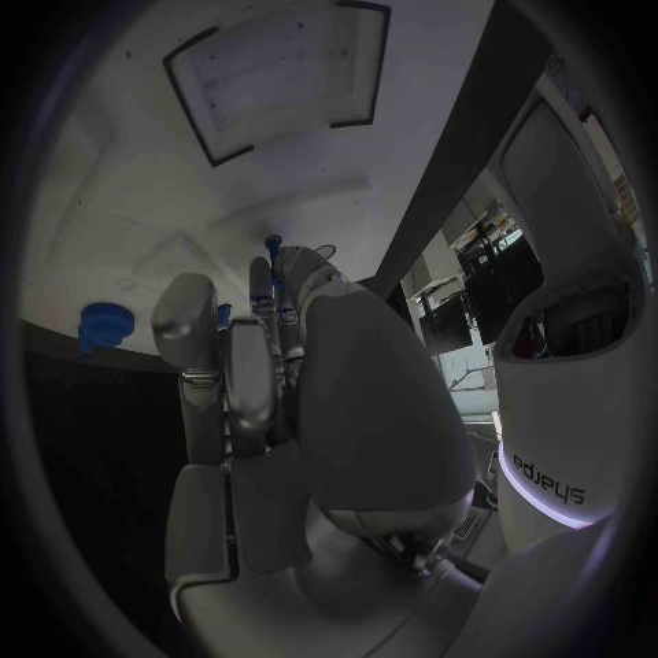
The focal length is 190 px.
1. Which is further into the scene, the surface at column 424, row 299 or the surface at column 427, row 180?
the surface at column 424, row 299
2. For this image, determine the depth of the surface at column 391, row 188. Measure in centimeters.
12.1cm
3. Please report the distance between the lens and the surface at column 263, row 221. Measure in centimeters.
10.8cm
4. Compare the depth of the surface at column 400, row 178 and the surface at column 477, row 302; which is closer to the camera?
the surface at column 400, row 178
